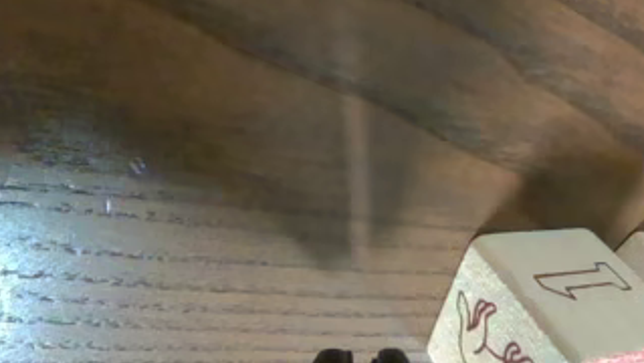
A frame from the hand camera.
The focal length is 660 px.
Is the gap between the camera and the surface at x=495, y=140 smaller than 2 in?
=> No
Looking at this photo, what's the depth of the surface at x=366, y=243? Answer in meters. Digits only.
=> 0.108
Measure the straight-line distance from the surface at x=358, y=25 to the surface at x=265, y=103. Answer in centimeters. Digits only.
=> 1.6
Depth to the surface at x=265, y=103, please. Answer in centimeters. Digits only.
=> 8.6
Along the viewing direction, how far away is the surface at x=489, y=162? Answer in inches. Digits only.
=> 4.2
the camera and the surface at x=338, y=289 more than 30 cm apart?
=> No
